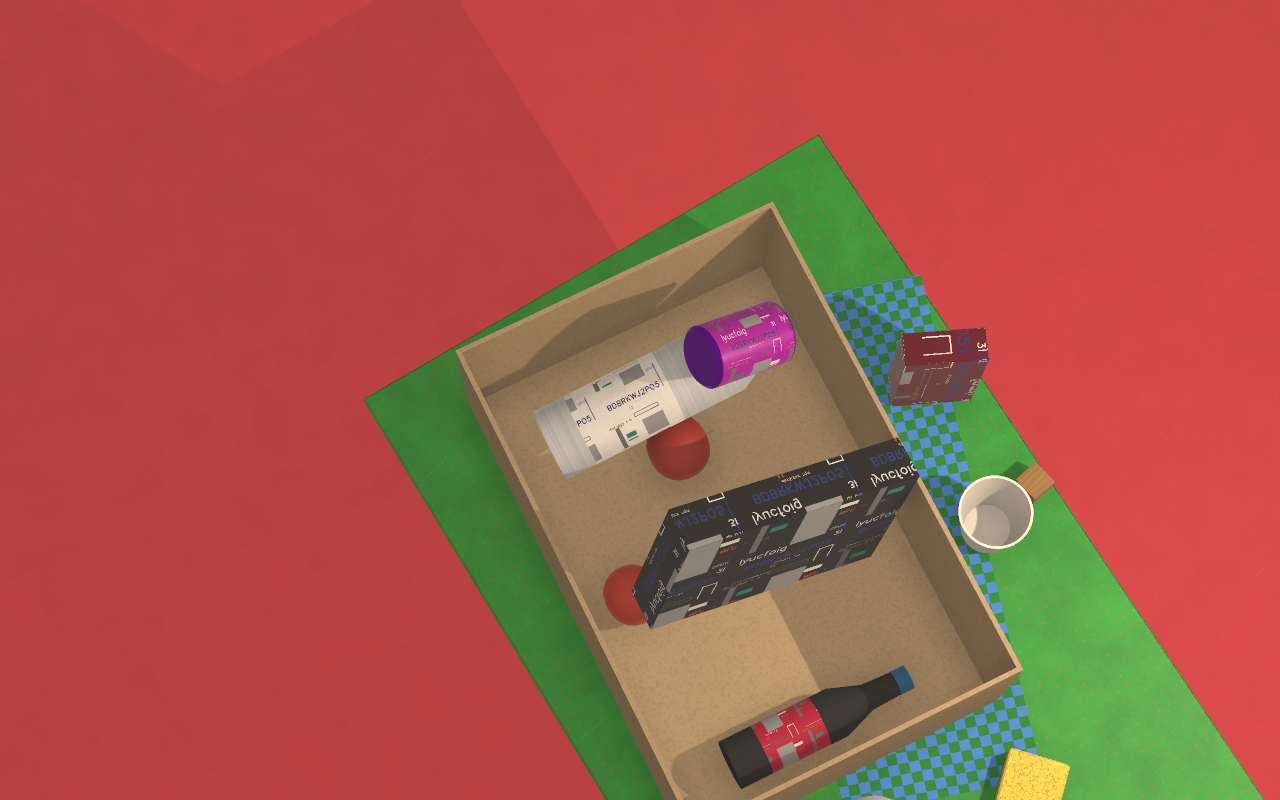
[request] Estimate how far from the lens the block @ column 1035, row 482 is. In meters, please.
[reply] 3.14 m
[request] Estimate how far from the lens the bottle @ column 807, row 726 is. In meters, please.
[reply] 3.03 m
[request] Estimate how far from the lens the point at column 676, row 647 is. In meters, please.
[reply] 3.12 m
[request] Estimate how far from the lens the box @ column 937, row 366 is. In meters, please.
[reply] 3.03 m
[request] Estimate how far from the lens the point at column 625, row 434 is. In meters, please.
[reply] 3.06 m
